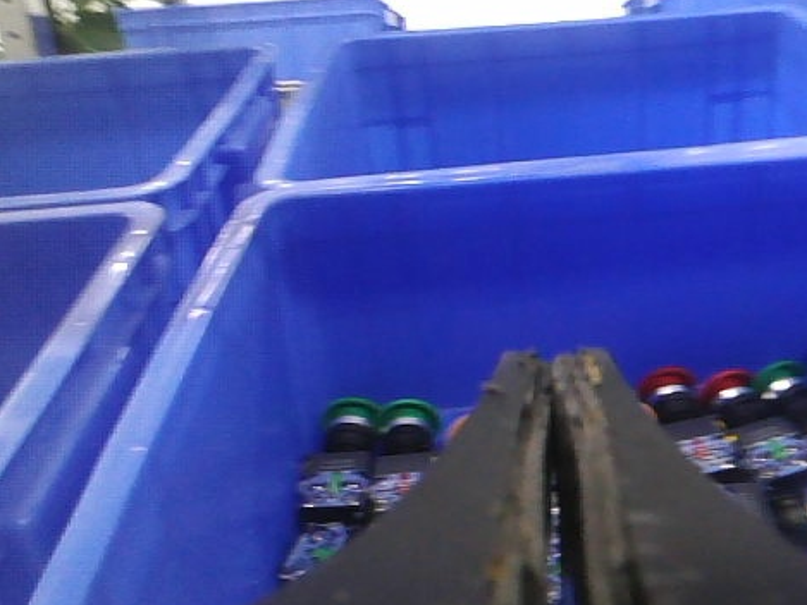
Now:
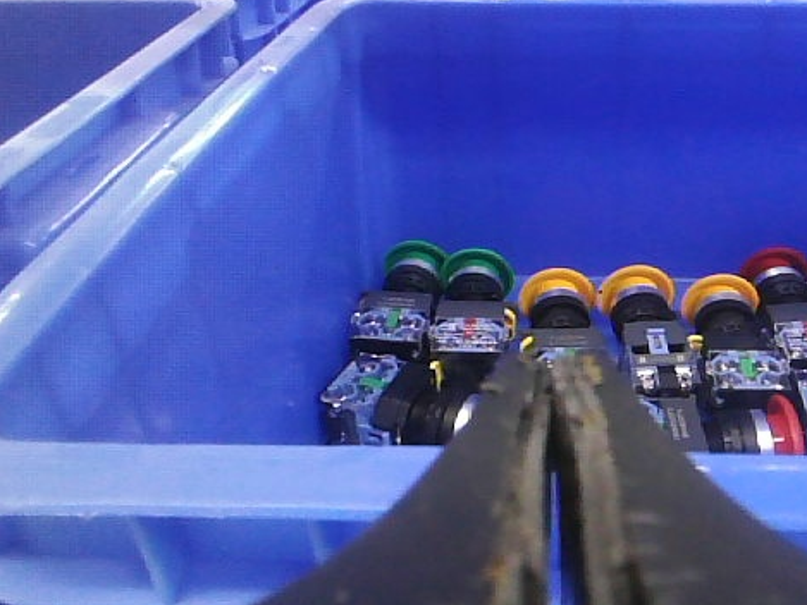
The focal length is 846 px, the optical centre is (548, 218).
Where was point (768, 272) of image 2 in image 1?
[660, 390]
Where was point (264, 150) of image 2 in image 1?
[211, 384]
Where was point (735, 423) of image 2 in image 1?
hidden
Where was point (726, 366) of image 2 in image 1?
hidden
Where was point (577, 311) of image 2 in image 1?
hidden
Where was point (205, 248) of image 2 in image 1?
[174, 502]
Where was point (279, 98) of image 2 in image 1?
[219, 329]
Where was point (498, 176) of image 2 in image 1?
[417, 330]
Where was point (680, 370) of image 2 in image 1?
hidden
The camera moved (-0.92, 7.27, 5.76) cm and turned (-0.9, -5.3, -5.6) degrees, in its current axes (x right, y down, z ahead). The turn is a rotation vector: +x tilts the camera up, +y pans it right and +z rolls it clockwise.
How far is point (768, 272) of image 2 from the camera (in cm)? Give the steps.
Same point in image 1: (660, 390)
Lens distortion: small
Without the rotation = (660, 390) rotated by (0.9, 5.3, 5.6) degrees = (723, 393)
Shift in y = 393 - 272 = 121 px
Pixels from centre = 393 - 218 = 175 px
Depth = (focal length * move down - pixels from centre * move ahead) / shift = (846 * 7.27 - 175 * 5.76) / 121 = (6150.42 - 1008) / 121 = 5142.42 / 121 = 42.5 cm
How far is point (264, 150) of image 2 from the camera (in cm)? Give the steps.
Same point in image 1: (211, 384)
Lens distortion: small
Without the rotation = (211, 384) rotated by (0.9, 5.3, 5.6) degrees = (286, 336)
Shift in y = 336 - 150 = 186 px
Pixels from centre = 336 - 218 = 118 px
Depth = (focal length * move down - pixels from centre * move ahead) / shift = (846 * 7.27 - 118 * 5.76) / 186 = (6150.42 - 679.68) / 186 = 5470.74 / 186 = 29.4 cm
